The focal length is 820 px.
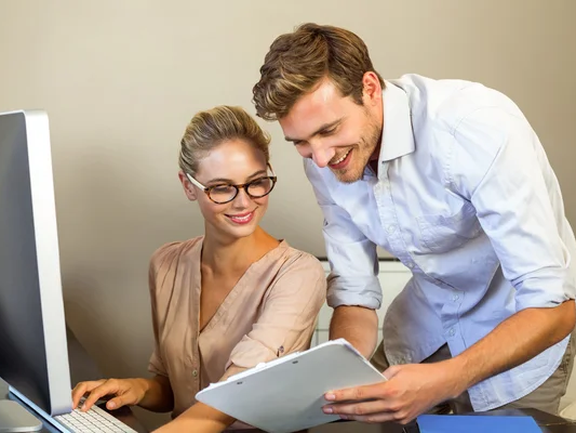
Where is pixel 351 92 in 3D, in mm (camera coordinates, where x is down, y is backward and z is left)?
(-243, -1619, -125)

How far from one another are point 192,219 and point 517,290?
1352 mm

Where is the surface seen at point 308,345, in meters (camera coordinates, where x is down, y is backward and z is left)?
(0.28, -1.77, -0.04)

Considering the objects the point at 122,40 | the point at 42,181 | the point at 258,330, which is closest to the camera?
the point at 42,181

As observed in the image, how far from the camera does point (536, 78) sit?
2902 millimetres

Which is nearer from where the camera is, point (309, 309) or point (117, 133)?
point (309, 309)

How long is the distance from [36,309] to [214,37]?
5.37 feet

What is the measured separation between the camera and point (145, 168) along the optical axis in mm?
2611

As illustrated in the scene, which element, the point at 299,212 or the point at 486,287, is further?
the point at 299,212

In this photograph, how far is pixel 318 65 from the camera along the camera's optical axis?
159 centimetres

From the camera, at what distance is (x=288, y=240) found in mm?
2760

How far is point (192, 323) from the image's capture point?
1.88 meters

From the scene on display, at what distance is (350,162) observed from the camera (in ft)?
5.40

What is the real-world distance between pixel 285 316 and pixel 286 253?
8.3 inches

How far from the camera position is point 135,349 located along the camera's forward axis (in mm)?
2744

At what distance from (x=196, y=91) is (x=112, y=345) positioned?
0.88 metres

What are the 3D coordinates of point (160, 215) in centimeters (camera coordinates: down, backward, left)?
(0, -265, 41)

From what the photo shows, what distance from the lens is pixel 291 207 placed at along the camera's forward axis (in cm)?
274

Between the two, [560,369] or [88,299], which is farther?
[88,299]

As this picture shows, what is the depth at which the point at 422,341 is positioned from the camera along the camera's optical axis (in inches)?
79.9

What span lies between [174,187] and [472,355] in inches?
55.7

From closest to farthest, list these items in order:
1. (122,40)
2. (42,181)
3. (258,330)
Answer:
1. (42,181)
2. (258,330)
3. (122,40)

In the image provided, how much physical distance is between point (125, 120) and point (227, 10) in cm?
47
